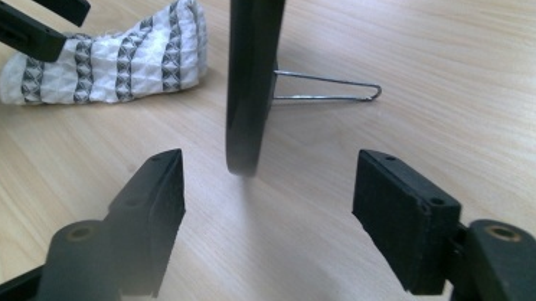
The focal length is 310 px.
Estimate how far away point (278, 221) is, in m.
0.164
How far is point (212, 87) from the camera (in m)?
0.234
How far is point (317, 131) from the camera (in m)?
0.196
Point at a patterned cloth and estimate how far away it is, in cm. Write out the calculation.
Pixel: (117, 68)
Edges: (8, 103), (206, 35)
Size in pixels = √((206 − 8)² + (103 − 35)²) = 209 px
Physical size ≈ 16.2 cm
Distance from the camera = focal length × physical size / size in pixels = 310 × 16.2 / 209 = 24.0 cm
